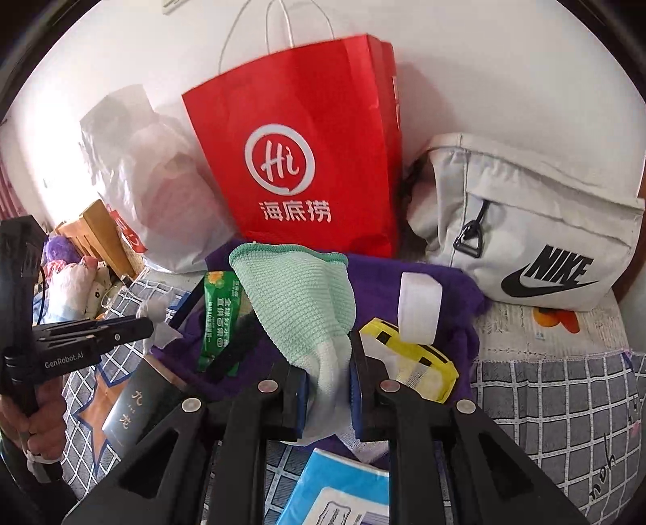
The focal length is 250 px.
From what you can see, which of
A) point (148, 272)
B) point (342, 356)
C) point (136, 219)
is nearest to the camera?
point (342, 356)

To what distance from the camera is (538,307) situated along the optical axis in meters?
0.231

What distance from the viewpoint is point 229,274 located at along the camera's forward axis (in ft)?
0.934

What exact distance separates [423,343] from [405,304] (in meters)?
0.037

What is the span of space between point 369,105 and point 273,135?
101 millimetres

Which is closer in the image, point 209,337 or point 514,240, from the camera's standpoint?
point 514,240

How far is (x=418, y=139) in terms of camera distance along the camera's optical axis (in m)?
0.284

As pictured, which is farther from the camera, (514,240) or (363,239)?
(363,239)

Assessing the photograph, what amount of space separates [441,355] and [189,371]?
0.251 metres

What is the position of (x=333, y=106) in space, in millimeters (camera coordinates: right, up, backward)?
(5, 149, -184)

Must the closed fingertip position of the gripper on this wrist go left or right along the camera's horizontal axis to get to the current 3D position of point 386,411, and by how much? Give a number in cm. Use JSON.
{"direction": "right", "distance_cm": 1.7}

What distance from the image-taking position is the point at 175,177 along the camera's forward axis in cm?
29.3

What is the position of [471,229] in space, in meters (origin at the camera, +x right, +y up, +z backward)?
(0.149, 0.047, -0.225)

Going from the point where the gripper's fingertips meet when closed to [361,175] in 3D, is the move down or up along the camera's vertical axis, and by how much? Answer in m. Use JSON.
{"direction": "up", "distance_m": 0.134}

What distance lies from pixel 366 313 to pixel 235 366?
0.158m

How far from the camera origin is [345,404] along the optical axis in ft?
0.304

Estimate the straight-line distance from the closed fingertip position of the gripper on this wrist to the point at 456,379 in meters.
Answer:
0.120

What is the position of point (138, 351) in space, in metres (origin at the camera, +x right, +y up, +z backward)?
(-0.289, -0.117, -0.285)

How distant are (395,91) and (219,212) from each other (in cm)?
30.1

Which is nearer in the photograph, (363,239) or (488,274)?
(488,274)

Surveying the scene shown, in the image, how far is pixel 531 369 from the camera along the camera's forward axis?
0.601 feet

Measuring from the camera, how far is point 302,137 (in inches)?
8.44

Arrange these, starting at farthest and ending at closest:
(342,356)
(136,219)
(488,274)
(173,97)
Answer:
(173,97) > (136,219) > (488,274) > (342,356)

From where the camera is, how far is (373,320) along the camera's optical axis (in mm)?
239

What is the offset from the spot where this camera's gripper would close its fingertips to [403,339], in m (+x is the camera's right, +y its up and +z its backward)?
(0.062, -0.018, -0.068)

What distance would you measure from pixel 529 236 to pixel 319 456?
0.265 meters

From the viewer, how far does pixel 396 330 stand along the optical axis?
220mm
